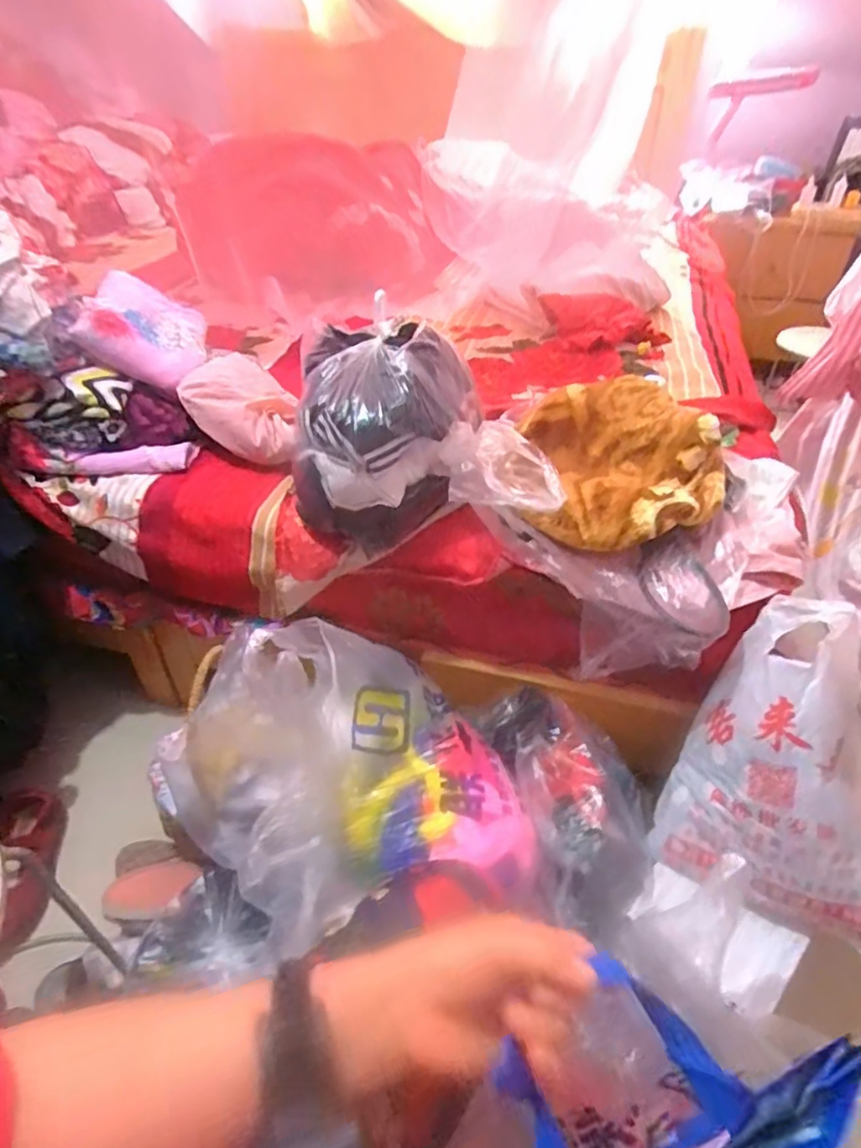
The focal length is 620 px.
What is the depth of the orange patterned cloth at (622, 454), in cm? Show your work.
Edges: (520, 433), (721, 433)
True span ≈ 24.8 cm
Span in the image = 721 - 520 = 201 px
Distance = focal length × true span / span in the image = 620 × 24.8 / 201 = 76.5 cm
